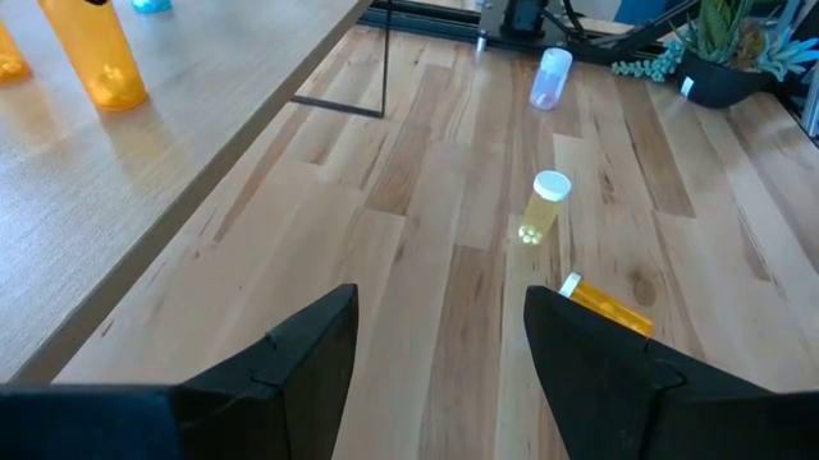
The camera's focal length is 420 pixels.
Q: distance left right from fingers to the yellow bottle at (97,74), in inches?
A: left 5.8 in
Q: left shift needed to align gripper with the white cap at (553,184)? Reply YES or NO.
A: NO
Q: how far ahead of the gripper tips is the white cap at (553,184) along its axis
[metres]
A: approximately 0.207 m
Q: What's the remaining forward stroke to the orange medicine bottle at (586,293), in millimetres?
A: approximately 168 mm
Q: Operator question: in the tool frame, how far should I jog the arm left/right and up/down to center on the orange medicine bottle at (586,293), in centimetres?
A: right 11.5 cm and down 8.6 cm
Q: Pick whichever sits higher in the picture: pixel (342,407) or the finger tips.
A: the finger tips
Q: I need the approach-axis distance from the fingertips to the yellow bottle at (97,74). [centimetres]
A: approximately 9.3 cm
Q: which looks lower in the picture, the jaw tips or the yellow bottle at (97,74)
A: the jaw tips
